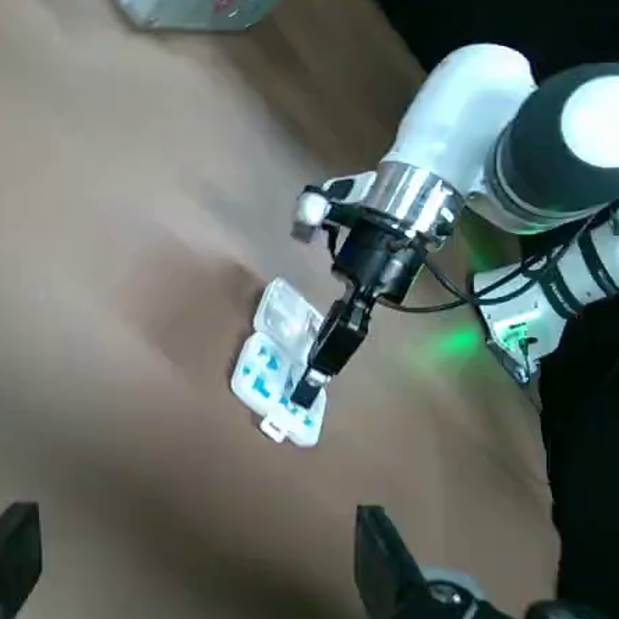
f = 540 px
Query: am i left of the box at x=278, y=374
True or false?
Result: True
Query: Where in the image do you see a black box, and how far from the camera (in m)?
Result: Not visible
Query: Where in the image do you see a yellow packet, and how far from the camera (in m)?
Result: Not visible
